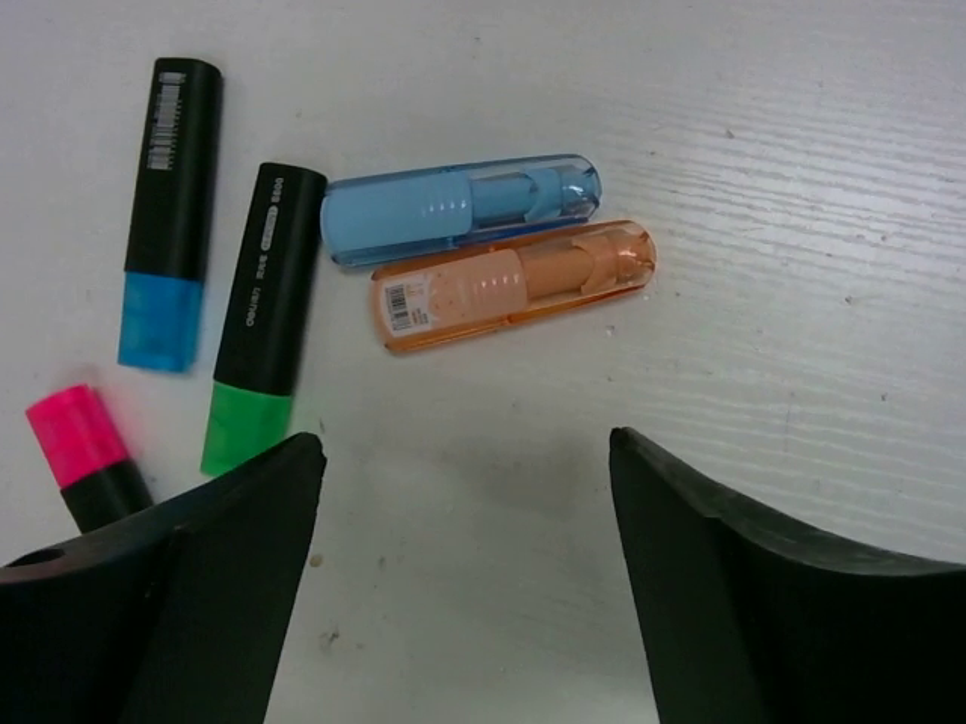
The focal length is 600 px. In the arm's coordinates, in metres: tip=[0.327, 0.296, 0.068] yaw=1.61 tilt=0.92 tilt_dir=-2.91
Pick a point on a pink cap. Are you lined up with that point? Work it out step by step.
Pink cap: pixel (76, 430)
Where the gripper would land if it went straight down: (500, 430)
Offset right in the picture ~ -0.149 m
Offset up in the picture ~ 0.000 m
Picture right, in the arm's axes = (cos(yaw), sin(yaw)) = (cos(1.61), sin(1.61)) = (-0.039, 0.999)
Picture up, in the arm's axes = (-sin(yaw), cos(yaw)) = (-0.999, -0.039)
Move = offset right * picture right + offset up * picture up = -0.149 * (-0.039, 0.999) + 0.000 * (-0.999, -0.039) = (0.006, -0.149) m
Target = tip + move = (0.327, 0.296) + (0.006, -0.149) = (0.333, 0.147) m
Length of the move = sqrt(0.006**2 + (-0.149)**2) = 0.149 m
Lined up (within 0.02 m)? 0.149 >= 0.02, so no
